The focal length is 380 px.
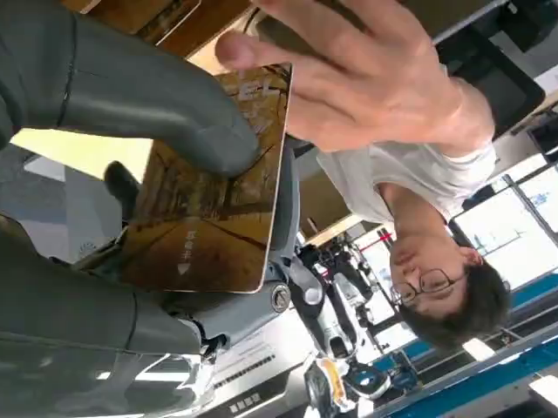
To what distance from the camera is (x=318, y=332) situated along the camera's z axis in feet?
6.332

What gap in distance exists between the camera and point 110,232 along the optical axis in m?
1.492

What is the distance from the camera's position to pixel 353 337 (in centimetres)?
197.8

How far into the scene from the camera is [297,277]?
198.1 cm

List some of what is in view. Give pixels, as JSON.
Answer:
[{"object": "card", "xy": [212, 186]}]
